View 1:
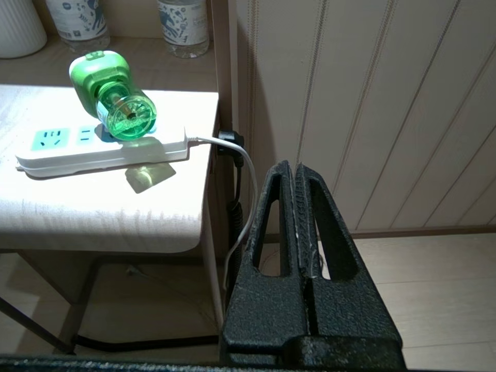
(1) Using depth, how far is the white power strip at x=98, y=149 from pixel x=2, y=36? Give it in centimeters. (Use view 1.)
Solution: 29 cm
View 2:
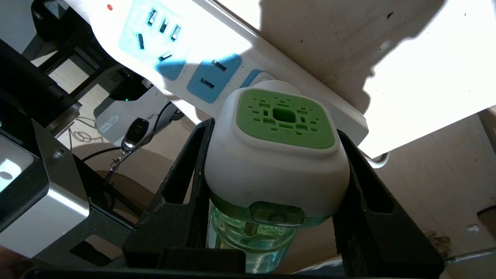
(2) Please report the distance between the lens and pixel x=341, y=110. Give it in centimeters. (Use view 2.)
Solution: 15 cm
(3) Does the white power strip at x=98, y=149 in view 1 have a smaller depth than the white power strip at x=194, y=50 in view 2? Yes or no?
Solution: No
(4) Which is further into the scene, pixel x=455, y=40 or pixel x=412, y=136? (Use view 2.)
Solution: Pixel x=412, y=136
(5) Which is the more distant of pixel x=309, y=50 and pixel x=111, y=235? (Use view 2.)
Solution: Pixel x=111, y=235
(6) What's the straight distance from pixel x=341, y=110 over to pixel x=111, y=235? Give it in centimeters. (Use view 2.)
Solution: 34 cm
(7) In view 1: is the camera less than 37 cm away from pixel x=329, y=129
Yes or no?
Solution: No
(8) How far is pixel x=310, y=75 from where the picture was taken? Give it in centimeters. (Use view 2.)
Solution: 16 cm
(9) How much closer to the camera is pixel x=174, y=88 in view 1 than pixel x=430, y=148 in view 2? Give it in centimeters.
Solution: 60 cm
